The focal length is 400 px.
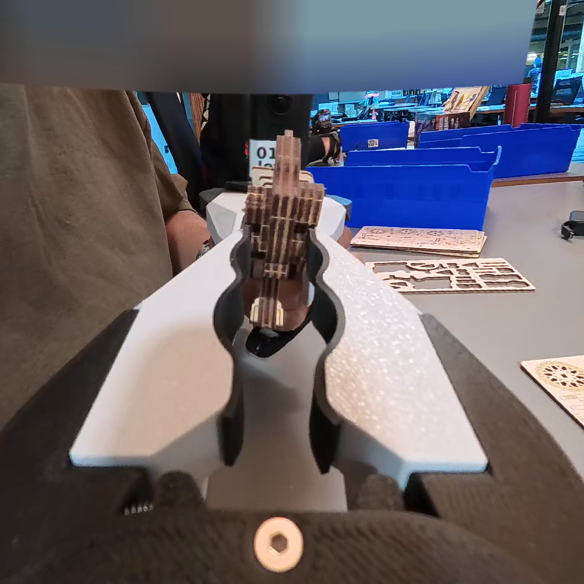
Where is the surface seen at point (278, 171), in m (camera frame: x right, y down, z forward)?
(-0.005, -0.043, 0.136)

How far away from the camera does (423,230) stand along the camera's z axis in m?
0.602

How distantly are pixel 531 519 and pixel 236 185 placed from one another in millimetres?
237

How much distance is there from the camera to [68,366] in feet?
0.259

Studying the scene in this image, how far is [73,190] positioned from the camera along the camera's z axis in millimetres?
231

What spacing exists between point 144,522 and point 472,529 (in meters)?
0.044

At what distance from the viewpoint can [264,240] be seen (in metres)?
0.141

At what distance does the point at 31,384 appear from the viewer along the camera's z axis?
169 millimetres

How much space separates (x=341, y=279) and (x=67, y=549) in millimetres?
76

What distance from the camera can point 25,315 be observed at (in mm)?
174

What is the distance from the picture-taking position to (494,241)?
557mm

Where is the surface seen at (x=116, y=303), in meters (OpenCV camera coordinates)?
(-0.108, 0.004, 0.242)

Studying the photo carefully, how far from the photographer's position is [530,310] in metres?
0.383

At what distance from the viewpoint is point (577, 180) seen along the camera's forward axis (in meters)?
0.865

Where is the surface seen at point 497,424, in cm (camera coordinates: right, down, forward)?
(3.5, 2.2, 7.2)
